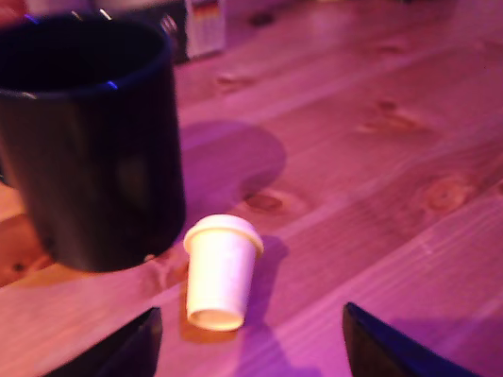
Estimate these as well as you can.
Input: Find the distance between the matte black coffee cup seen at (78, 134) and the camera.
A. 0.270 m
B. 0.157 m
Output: B
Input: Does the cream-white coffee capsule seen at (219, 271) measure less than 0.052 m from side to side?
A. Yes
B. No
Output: A
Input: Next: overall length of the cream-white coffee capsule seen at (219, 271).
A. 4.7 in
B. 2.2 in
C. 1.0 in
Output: B
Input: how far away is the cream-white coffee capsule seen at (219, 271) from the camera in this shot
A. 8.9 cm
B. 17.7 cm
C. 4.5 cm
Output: B
